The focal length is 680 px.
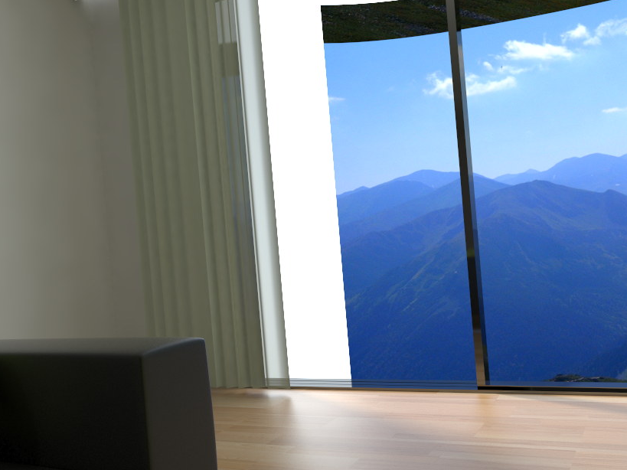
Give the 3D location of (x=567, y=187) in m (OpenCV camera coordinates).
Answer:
(3.40, -0.64, 9.10)

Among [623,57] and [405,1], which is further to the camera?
[405,1]

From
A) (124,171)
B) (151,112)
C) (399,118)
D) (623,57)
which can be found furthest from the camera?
(399,118)

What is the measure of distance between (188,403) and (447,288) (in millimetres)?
8310

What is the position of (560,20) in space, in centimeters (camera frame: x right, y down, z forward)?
(330, -286, 910)

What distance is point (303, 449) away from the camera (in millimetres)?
2739

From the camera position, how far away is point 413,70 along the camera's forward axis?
9708 millimetres

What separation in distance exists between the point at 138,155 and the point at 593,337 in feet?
22.9

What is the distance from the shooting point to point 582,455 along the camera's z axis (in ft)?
7.84

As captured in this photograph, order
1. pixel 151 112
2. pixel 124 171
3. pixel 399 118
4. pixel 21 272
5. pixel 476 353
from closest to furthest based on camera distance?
pixel 476 353 → pixel 21 272 → pixel 151 112 → pixel 124 171 → pixel 399 118

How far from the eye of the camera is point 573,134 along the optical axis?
9.06 meters

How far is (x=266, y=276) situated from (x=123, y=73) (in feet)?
5.67

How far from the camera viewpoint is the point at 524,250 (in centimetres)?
931

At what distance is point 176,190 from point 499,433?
7.86 ft

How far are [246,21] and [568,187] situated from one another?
6.46 m

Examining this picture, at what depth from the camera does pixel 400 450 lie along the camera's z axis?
8.61 feet

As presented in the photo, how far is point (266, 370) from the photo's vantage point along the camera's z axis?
3.87 meters

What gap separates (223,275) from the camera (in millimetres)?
4013

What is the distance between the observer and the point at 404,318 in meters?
9.69

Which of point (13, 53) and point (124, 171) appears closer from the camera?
point (13, 53)

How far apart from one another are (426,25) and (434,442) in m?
8.02

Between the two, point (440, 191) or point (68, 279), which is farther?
point (440, 191)

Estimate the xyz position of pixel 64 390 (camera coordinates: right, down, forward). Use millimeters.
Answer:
(-579, 361, 1574)
